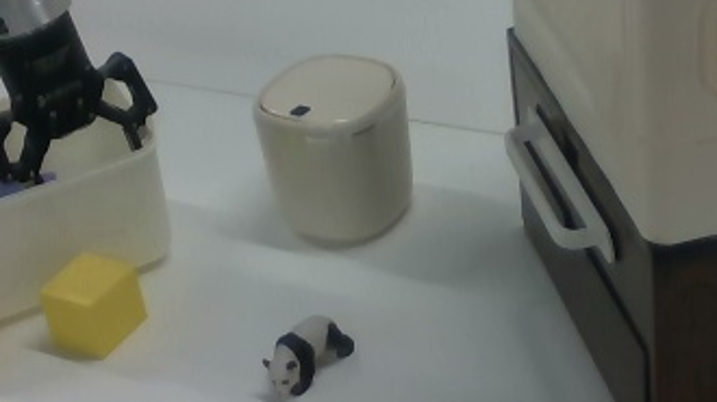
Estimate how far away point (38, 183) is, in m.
1.160
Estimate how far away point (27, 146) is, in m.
1.158
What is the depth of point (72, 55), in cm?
111.8
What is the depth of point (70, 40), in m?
1.117
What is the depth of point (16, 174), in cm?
115.1
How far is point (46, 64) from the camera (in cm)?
110.3
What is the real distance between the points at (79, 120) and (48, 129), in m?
0.030
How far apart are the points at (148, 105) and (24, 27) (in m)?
0.148
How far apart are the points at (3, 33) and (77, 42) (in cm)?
6.9
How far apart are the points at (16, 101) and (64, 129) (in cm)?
4.9
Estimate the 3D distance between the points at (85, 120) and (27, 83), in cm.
7.2
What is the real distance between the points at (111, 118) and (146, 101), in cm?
3.6
